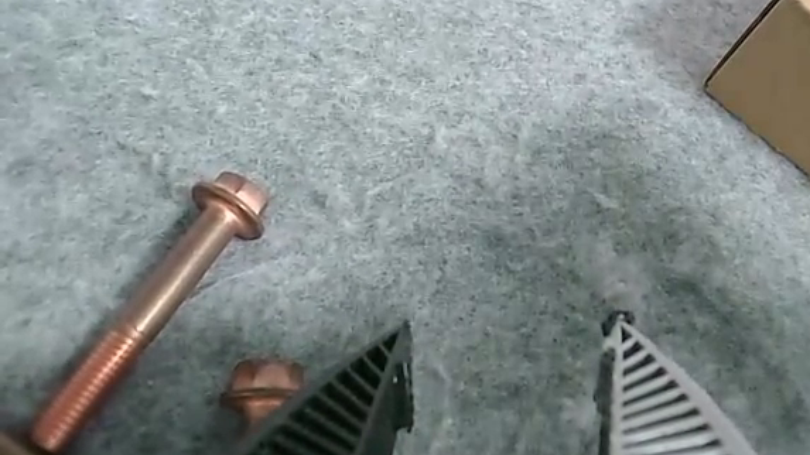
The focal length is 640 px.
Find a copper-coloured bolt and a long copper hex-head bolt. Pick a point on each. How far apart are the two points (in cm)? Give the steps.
Copper-coloured bolt: pixel (262, 383), depth: about 14.2 cm
Long copper hex-head bolt: pixel (231, 202), depth: about 16.2 cm
Difference in the image plane: about 4.4 cm
Depth difference = 16.2 - 14.2 = 2.0 cm
Total distance = sqrt(difference in the image plane^2 + depth difference^2) = sqrt(4.4^2 + 2.0^2) = 4.8 cm
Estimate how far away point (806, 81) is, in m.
0.231
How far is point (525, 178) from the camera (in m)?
0.211
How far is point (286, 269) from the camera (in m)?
0.172
